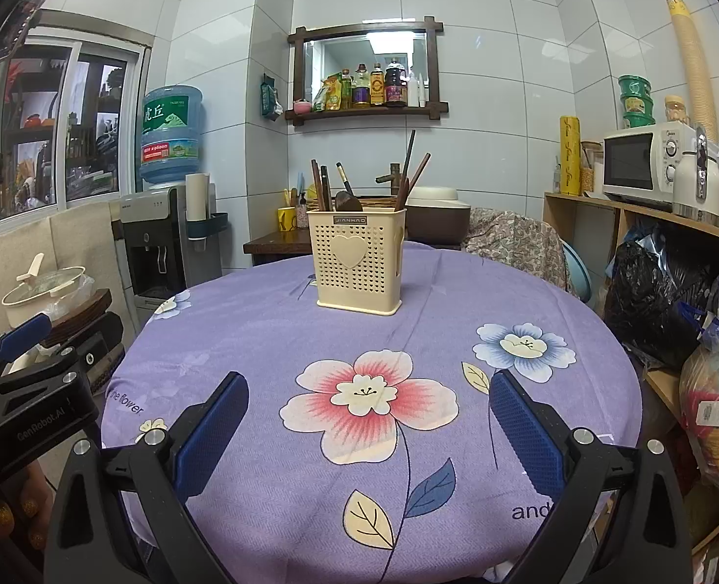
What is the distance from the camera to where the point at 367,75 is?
1.124 m

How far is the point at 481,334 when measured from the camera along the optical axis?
381 mm

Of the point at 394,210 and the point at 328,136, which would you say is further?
the point at 328,136

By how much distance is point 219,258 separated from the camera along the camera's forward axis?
1.180 m

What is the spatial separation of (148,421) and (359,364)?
24.1 cm

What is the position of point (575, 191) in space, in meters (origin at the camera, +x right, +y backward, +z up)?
(0.912, -0.987, 0.425)

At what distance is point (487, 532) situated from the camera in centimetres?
13.2

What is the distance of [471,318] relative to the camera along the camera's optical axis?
0.429 metres

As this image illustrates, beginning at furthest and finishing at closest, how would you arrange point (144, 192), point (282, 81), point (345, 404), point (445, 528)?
point (282, 81) → point (144, 192) → point (345, 404) → point (445, 528)

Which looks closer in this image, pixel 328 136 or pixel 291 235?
pixel 291 235

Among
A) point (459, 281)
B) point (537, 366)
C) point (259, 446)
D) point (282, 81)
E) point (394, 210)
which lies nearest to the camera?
point (259, 446)

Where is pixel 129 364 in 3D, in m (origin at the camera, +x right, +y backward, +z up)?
(-0.310, -0.310, -0.098)

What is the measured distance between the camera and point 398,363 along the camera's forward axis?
1.089 feet

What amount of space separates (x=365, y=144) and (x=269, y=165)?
0.455 metres

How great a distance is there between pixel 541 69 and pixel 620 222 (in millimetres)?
960

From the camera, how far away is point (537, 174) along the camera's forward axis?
1.188 m

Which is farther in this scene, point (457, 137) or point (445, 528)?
point (457, 137)

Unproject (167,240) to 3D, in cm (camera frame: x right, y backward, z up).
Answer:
(-67.7, -89.4, 17.6)

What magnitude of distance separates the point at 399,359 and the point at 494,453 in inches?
6.35

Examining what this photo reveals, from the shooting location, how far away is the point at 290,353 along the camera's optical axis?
0.359 m

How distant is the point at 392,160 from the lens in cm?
130.8

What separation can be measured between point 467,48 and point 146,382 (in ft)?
5.472

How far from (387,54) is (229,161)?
0.912m
